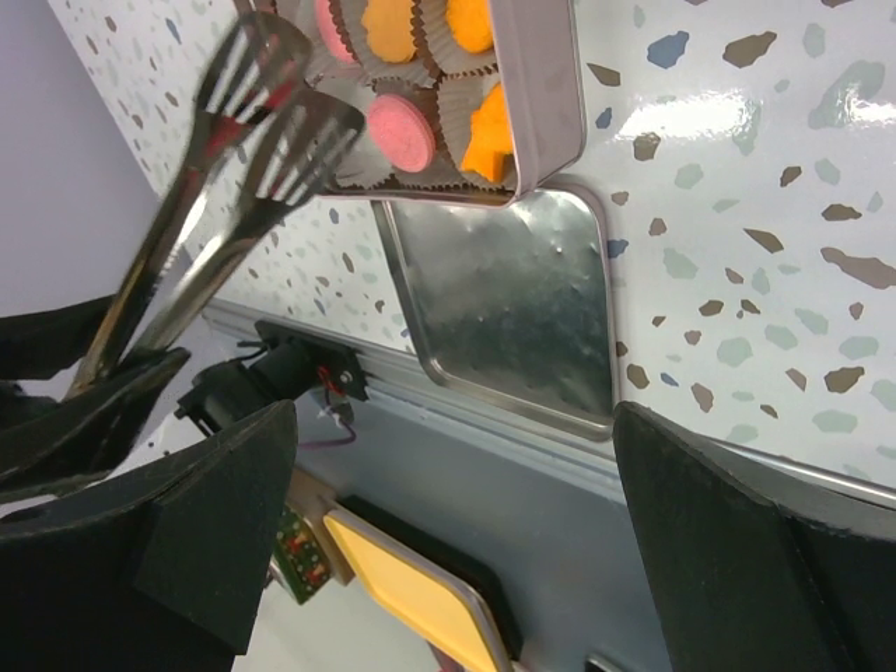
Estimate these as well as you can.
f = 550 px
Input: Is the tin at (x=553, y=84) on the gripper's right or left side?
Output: Easy: right.
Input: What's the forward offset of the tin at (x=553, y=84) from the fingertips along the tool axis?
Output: About 0.169 metres along the axis.
